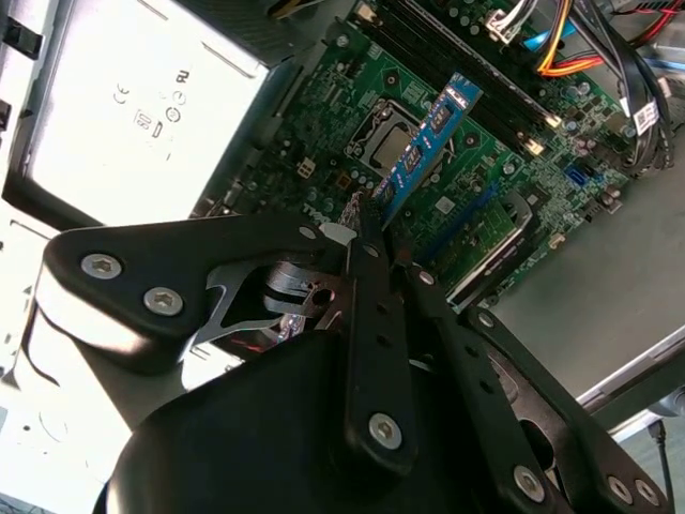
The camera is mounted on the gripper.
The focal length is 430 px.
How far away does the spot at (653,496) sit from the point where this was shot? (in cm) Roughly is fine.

8 cm

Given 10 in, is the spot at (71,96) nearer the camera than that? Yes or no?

yes

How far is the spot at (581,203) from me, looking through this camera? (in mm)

338 mm

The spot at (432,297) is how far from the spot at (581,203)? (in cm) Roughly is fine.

28 cm

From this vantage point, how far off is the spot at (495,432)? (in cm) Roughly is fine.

8 cm

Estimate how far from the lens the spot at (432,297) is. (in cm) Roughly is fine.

12 cm

